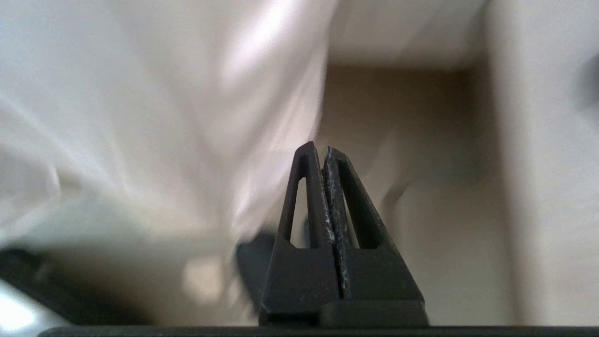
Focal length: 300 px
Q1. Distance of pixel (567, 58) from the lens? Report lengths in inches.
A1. Around 8 inches

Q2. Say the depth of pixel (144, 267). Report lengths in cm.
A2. Around 64 centimeters

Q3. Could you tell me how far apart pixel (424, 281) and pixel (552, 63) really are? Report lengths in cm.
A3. Around 39 centimeters

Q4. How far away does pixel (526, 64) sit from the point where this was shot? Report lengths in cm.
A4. Around 21 centimeters

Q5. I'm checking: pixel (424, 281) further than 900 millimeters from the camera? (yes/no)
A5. No

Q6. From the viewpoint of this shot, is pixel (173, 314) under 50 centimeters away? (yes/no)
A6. No

